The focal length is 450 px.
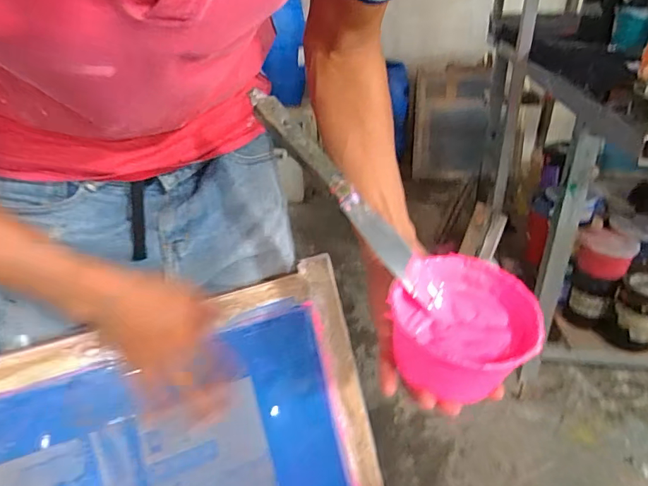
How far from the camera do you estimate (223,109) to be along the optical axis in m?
0.488

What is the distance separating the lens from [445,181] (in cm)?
202.5

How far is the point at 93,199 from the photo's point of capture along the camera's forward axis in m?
0.470

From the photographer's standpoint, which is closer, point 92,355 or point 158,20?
point 158,20

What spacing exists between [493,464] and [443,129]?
1.470 meters

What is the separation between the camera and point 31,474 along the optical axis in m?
0.442

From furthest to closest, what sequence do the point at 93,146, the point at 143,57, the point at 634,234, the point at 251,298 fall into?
the point at 634,234 → the point at 251,298 → the point at 93,146 → the point at 143,57

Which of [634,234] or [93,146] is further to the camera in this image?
[634,234]

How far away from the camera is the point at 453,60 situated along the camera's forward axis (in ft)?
6.446

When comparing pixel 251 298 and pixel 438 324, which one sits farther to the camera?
pixel 251 298

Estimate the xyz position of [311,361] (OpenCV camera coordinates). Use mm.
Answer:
(-16, 146, 545)

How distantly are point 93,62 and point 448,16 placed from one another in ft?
6.558

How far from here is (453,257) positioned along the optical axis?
1.298ft

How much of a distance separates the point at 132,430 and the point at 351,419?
0.837 feet

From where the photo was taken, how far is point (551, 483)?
0.955 m

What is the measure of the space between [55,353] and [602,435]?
1.132 metres

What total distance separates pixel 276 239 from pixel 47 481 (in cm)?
34.1

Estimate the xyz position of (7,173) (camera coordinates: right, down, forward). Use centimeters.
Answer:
(-31.4, -6.9, 44.2)

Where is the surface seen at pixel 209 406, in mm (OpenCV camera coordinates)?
(-117, 167, 456)

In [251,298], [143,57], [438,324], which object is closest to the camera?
[143,57]

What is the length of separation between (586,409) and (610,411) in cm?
5.0

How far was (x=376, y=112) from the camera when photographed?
0.450 meters

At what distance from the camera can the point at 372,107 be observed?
0.449 m
